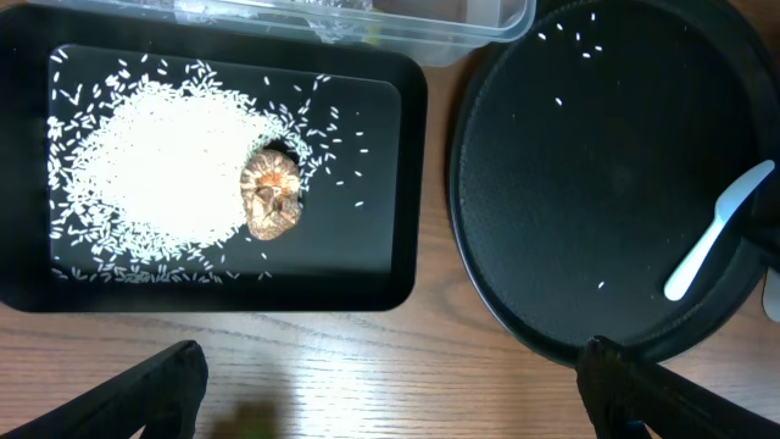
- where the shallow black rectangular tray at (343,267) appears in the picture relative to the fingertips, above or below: above
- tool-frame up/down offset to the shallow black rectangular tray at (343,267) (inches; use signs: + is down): 4
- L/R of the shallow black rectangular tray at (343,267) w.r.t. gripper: left
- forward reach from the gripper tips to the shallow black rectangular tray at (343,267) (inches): 8
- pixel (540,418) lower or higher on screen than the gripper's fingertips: lower
